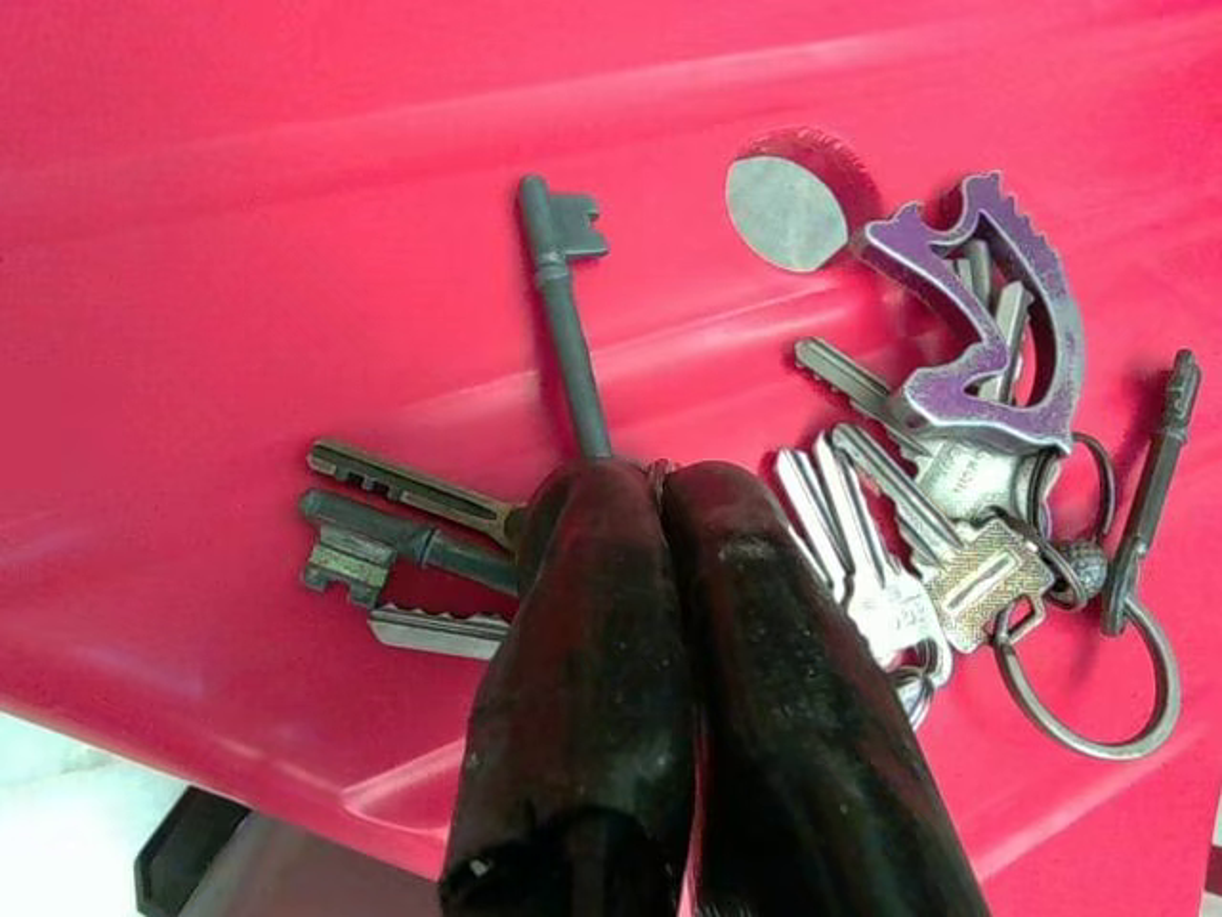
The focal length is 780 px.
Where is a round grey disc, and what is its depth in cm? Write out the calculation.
Position in the image: (787, 214)
Opposite edges: (734, 162), (829, 257)
Span in the image = sqrt((829 - 734)**2 + (257 - 162)**2) = 134 px
Actual span ~ 2.5 cm
Depth = focal length * actual span / span in the image = 780 * 2.5 / 134 = 14.6 cm
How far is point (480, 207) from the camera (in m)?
0.12
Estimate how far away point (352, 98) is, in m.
0.12
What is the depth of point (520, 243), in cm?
12.6
